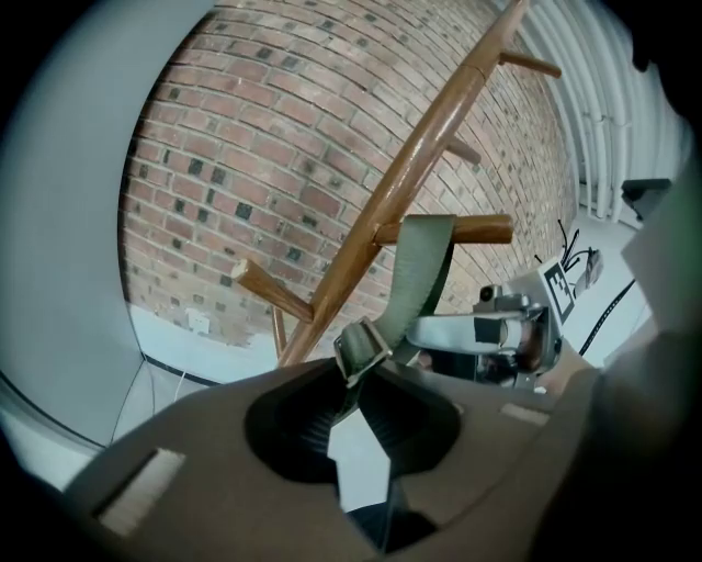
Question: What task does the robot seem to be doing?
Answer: Hanging a belt on a coat rack, or taking it off

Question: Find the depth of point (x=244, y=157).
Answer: ~311 mm

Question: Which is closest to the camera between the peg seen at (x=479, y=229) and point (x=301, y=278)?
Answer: The peg seen at (x=479, y=229)

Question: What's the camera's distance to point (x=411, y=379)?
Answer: ~67 mm

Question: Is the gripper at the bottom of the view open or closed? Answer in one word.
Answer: Closed

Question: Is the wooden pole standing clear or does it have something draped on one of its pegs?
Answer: A green strap is draped over one of its pegs.

